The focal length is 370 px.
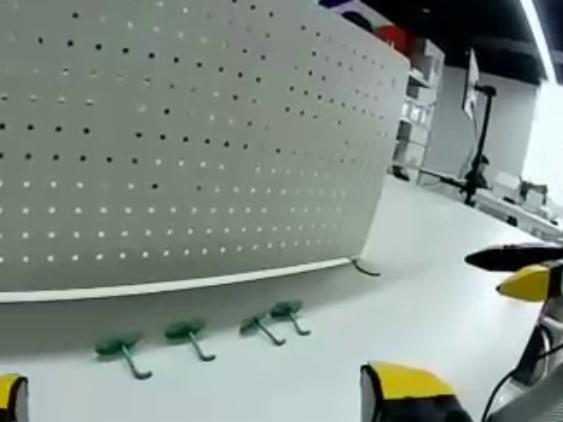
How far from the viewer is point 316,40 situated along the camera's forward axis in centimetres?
42.6

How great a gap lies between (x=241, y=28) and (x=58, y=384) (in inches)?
15.04

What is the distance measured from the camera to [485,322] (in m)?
0.545

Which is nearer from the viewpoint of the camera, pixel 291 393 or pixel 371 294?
pixel 291 393

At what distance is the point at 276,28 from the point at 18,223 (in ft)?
1.127

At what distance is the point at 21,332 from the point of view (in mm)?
257

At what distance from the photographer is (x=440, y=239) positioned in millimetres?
1006

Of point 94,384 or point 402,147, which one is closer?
point 94,384

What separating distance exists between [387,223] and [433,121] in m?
4.723

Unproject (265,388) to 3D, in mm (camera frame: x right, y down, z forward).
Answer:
(-7, 159, 305)

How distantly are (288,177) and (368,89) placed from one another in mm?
194

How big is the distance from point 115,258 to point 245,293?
0.174 meters

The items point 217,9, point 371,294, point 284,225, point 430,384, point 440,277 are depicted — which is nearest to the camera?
point 430,384

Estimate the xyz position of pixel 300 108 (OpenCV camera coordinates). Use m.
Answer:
(0.027, -0.127, 0.447)

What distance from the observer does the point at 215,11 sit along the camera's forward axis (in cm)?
32.7

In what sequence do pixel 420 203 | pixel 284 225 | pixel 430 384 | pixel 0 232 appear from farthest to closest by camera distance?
1. pixel 420 203
2. pixel 284 225
3. pixel 0 232
4. pixel 430 384

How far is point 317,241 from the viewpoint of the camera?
1.874ft

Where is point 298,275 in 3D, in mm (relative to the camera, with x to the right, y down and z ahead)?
(28, 97, 551)

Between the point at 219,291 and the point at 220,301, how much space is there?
2.3 cm

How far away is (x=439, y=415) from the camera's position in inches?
3.07

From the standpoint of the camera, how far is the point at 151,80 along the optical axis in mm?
312

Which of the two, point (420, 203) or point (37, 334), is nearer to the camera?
point (37, 334)

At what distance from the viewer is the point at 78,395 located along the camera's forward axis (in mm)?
225
